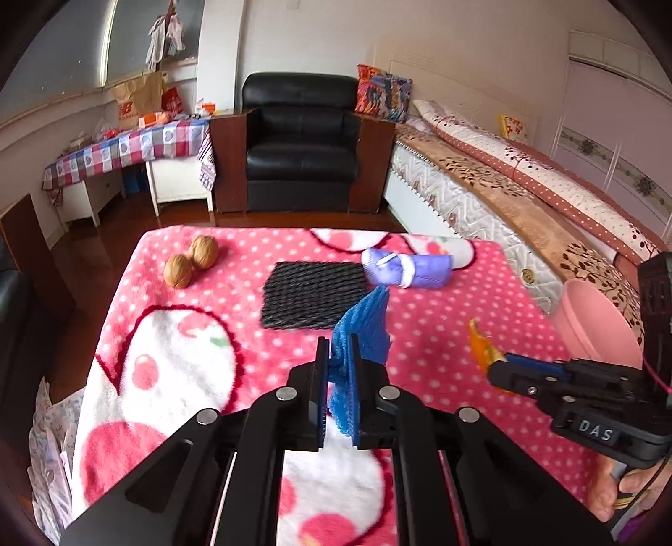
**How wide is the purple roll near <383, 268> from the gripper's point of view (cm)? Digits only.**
3.5

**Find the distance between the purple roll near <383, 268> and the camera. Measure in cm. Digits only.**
26.6

